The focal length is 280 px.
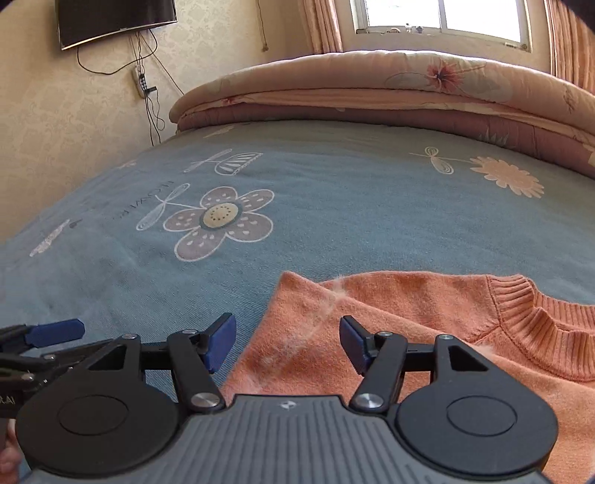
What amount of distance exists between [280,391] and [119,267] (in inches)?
10.74

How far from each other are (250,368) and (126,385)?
0.114 meters

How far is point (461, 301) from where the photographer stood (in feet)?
0.615

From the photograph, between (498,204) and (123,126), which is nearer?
(498,204)

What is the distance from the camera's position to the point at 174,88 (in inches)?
54.95

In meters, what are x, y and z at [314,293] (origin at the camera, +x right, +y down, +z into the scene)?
(0.019, 0.028, 0.205)

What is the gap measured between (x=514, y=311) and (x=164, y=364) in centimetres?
23.8

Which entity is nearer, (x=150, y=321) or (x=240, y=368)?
(x=240, y=368)

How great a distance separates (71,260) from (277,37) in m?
2.427

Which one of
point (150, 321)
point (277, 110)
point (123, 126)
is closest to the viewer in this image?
point (150, 321)

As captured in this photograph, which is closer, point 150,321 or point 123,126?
point 150,321

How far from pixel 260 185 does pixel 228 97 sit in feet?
1.989

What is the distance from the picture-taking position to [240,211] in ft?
1.176

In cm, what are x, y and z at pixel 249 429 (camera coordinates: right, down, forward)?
(-0.8, 3.4, 4.7)

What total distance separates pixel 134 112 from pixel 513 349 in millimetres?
1754

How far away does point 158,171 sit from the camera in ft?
1.929

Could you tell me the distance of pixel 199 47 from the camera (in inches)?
55.05

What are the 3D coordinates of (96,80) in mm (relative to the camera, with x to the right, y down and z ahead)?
(-1021, -928, 980)

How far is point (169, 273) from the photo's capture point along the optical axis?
0.929 feet

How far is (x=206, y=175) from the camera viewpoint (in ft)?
1.606

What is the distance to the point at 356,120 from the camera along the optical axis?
0.640 metres

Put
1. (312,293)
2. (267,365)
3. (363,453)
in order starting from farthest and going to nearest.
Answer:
(312,293)
(267,365)
(363,453)

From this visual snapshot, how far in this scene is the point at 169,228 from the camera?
365 mm
